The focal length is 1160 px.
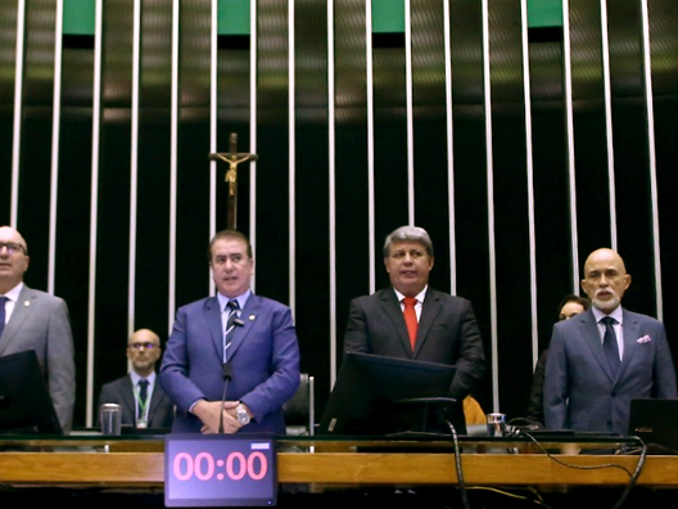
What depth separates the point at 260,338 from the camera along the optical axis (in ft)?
11.5

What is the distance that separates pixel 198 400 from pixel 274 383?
24cm

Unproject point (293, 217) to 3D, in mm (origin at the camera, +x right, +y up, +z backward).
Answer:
(-253, 202, -6396)

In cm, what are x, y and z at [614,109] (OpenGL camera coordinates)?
(152, 80, -659)

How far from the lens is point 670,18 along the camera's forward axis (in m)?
6.67

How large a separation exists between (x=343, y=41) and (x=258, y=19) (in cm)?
50

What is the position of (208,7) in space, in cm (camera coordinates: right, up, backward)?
(-75, 143, -662)

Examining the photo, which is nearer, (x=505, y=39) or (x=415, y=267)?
(x=415, y=267)

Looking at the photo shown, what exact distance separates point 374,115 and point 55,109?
5.87 feet

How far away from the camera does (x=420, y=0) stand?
671 centimetres

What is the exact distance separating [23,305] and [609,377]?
191 centimetres

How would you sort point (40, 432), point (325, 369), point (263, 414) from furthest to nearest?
point (325, 369)
point (263, 414)
point (40, 432)

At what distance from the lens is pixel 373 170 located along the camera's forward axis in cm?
648

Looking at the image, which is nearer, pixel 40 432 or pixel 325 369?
pixel 40 432

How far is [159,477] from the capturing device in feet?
7.67

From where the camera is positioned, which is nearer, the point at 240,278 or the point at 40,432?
the point at 40,432

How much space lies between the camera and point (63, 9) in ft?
21.2

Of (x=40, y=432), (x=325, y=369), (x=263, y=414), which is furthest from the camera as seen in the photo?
(x=325, y=369)

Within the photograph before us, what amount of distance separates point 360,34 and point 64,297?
7.36 ft

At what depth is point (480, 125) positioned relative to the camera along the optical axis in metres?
6.56

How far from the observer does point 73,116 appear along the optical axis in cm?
638

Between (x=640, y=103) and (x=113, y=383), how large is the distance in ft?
10.8

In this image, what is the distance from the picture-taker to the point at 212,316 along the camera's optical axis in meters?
3.53
